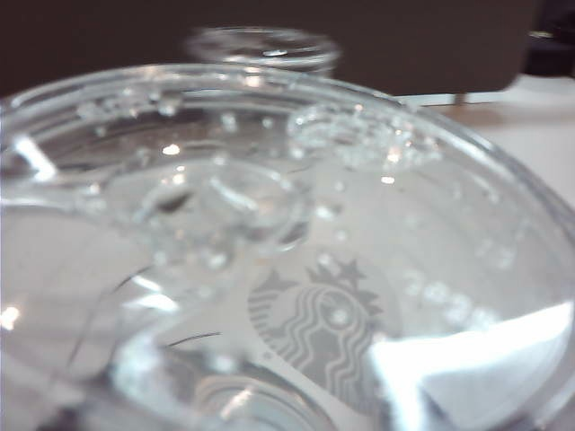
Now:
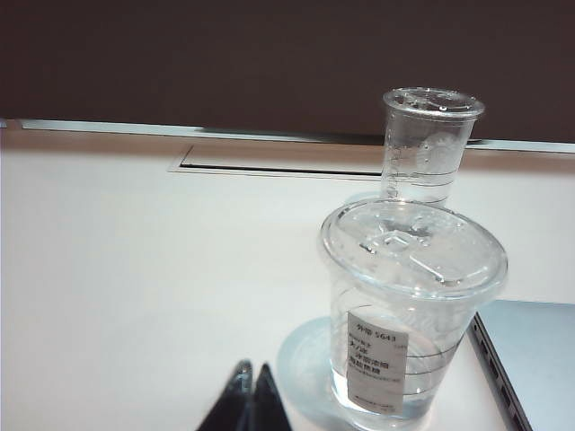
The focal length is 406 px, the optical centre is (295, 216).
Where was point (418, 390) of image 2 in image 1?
out of view
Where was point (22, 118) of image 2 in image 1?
out of view
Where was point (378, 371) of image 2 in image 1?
out of view
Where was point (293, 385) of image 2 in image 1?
out of view
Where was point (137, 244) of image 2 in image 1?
out of view
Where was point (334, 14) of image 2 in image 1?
out of view
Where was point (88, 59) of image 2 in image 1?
out of view
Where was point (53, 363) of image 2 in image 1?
out of view
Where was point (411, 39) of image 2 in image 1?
out of view
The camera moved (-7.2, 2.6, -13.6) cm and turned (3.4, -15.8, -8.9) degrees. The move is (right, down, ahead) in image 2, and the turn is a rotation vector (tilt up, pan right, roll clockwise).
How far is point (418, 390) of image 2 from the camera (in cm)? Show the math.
In image 1: out of view, so can't triangulate
Depth by eye ≈ 22.1 cm
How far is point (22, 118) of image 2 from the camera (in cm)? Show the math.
In image 1: out of view, so can't triangulate
Depth by eye ≈ 71.3 cm
